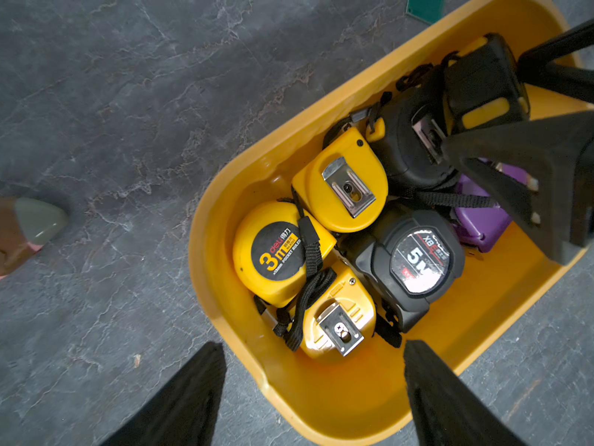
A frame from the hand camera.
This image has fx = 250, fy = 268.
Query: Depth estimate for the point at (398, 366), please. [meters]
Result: 0.170 meters
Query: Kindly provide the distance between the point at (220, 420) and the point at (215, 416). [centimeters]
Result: 11.9 centimeters
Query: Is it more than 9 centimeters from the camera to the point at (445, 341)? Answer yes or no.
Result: yes
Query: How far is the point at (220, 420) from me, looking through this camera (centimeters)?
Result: 18.8 centimeters
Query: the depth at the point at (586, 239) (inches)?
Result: 4.3 inches
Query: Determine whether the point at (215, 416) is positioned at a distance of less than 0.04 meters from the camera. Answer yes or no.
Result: no
